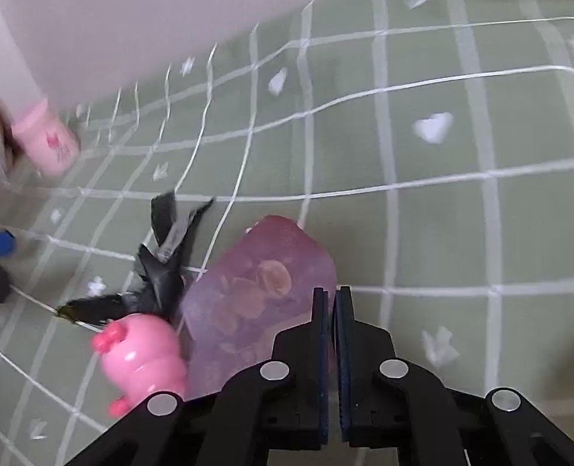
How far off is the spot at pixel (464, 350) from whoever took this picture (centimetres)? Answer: 12.6 centimetres or so.
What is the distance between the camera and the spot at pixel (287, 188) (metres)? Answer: It's about 0.202 metres away.
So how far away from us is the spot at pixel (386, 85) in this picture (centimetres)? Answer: Close to 16.9 centimetres.
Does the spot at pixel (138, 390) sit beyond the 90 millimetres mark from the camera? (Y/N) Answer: Y
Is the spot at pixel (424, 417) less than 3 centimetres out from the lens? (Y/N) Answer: N
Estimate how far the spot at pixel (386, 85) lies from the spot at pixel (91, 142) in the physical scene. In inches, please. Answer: That's roughly 11.8 inches.
